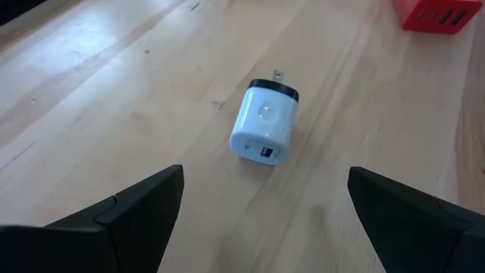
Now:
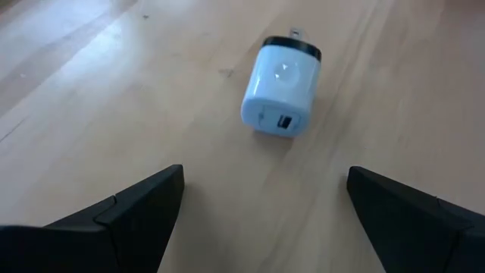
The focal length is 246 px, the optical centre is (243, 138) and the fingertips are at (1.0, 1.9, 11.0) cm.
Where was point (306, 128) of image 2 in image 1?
[285, 158]
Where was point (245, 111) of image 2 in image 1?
[233, 142]
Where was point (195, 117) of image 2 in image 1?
[189, 144]
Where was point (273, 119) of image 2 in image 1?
[257, 149]
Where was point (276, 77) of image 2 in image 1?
[259, 115]
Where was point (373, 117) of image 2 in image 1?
[344, 148]
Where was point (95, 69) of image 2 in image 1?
[100, 98]
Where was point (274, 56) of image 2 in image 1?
[258, 97]
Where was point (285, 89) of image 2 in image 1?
[267, 125]
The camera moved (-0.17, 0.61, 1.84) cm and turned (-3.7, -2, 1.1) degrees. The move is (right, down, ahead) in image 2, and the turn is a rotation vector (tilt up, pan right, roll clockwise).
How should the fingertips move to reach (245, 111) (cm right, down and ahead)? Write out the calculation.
Match in image 1: (233, 142)
Lens distortion: small
With the camera's turn undone = (233, 142) rotated by (3.7, 2, -1.1) degrees = (242, 126)
Disparity in y = 126 - 111 = 15 px
Pixels from centre = 126 - 138 = -12 px
Depth = (focal length * move down - pixels from centre * move ahead) / disparity = (246 * 0.61 - (-12) * 1.84) / 15 = (150.06 - (-22.08)) / 15 = 172.14 / 15 = 11.5 cm
Right of the camera = (x - centre x) * depth / focal length = (245 - 243) * 11.5 / 246 = 0.1 cm
Down from the camera = (y - centre y) * depth / focal length = (111 - 138) * 11.5 / 246 = -1.3 cm
Offset = (right, down, depth) - fingertips = (0.1, -1.3, 11.5) - (1.0, 1.9, 11.0) = (-0.9, -3.2, 0.5) cm
Would closing now pinch that exact spot? no
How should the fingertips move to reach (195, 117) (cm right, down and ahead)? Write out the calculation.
Match in image 1: (189, 144)
Lens distortion: small
With the camera's turn undone = (189, 144) rotated by (3.7, 2, -1.1) degrees = (198, 129)
Disparity in y = 129 - 117 = 12 px
Pixels from centre = 129 - 138 = -9 px
Depth = (focal length * move down - pixels from centre * move ahead) / disparity = (246 * 0.61 - (-9) * 1.84) / 12 = (150.06 - (-16.56)) / 12 = 166.62 / 12 = 13.9 cm
Right of the camera = (x - centre x) * depth / focal length = (195 - 243) * 13.9 / 246 = -2.7 cm
Down from the camera = (y - centre y) * depth / focal length = (117 - 138) * 13.9 / 246 = -1.2 cm
Offset = (right, down, depth) - fingertips = (-2.7, -1.2, 13.9) - (1.0, 1.9, 11.0) = (-3.7, -3.1, 2.9) cm
Would closing now pinch that exact spot? no
